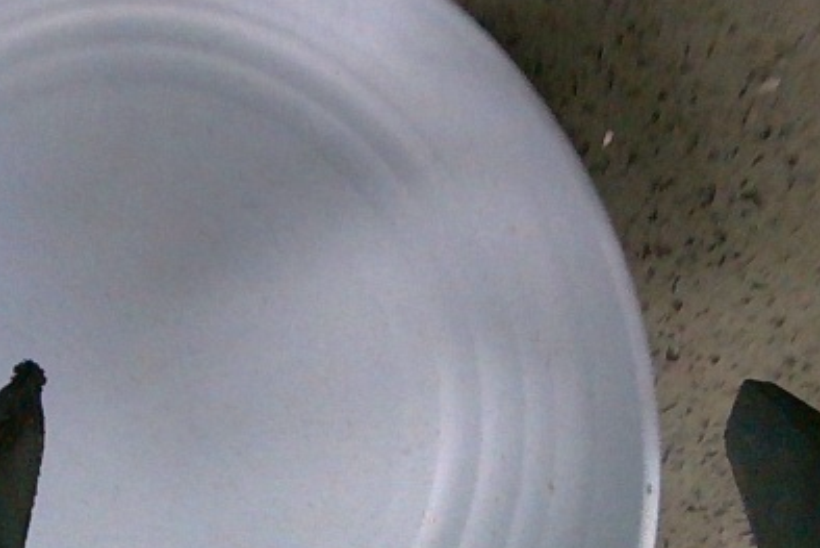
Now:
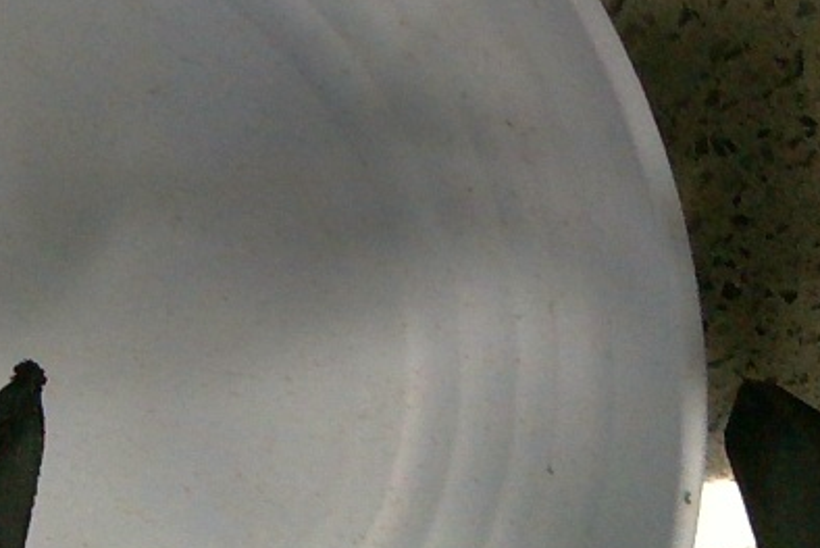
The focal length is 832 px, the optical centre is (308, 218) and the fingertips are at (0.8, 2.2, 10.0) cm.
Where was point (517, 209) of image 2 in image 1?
[517, 284]
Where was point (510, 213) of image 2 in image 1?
[513, 289]
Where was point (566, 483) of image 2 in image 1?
[563, 495]
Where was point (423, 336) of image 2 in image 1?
[452, 387]
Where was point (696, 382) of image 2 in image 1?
[649, 397]
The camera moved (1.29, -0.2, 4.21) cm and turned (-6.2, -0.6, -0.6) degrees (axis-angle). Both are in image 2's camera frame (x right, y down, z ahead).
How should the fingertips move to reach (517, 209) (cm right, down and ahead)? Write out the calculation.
Same point in image 1: (517, 284)
Lens distortion: small, but there's too little parallax to triangulate reliably
Depth by eye ≈ 11.3 cm
Right of the camera = (x − centre x) × depth ÷ focal length = (517 − 308) × 11.3 ÷ 832 = 2.8 cm
Down from the camera = (y − centre y) × depth ÷ focal length = (209 − 218) × 11.3 ÷ 832 = -0.1 cm
Offset = (right, down, depth) − fingertips = (2.8, -0.1, 11.3) − (0.8, 2.2, 10.0) = (2.0, -2.3, 1.3) cm
Between the fingers? no
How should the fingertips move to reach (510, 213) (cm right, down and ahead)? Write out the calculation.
Same point in image 1: (513, 289)
Lens distortion: small, but there's too little parallax to triangulate reliably
Depth by eye ≈ 11.3 cm
Right of the camera = (x − centre x) × depth ÷ focal length = (510 − 308) × 11.3 ÷ 832 = 2.7 cm
Down from the camera = (y − centre y) × depth ÷ focal length = (213 − 218) × 11.3 ÷ 832 = -0.1 cm
Offset = (right, down, depth) − fingertips = (2.7, -0.1, 11.3) − (0.8, 2.2, 10.0) = (1.9, -2.3, 1.3) cm
Between the fingers? no
